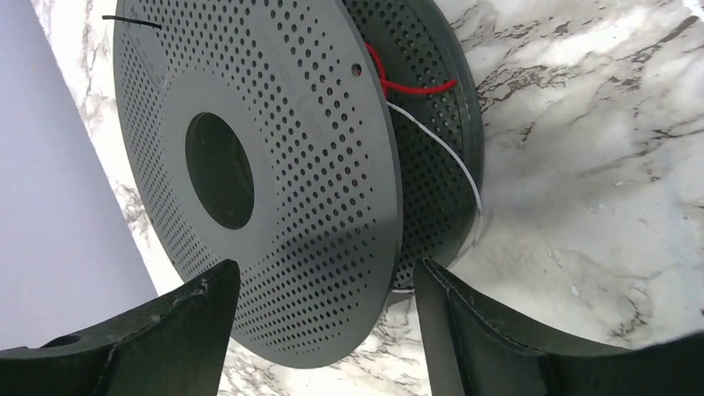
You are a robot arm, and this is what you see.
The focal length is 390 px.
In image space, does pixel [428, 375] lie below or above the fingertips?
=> below
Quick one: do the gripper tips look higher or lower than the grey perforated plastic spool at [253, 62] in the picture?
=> lower
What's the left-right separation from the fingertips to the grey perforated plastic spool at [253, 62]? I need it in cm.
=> left 2.6 centimeters
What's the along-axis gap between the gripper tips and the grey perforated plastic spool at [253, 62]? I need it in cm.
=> 4.9 centimeters
